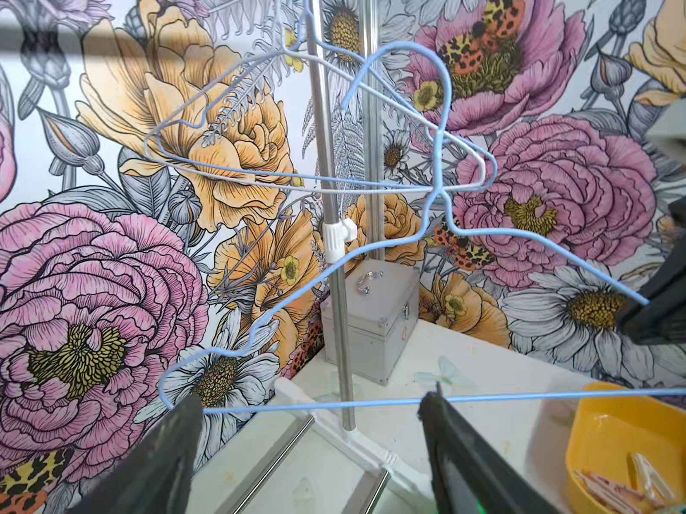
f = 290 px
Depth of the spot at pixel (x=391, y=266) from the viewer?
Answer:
80.8 centimetres
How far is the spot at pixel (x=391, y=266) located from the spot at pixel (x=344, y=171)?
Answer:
27.2 centimetres
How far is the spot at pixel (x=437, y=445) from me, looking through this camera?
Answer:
9.3 centimetres
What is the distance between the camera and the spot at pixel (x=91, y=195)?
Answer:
32.5 centimetres
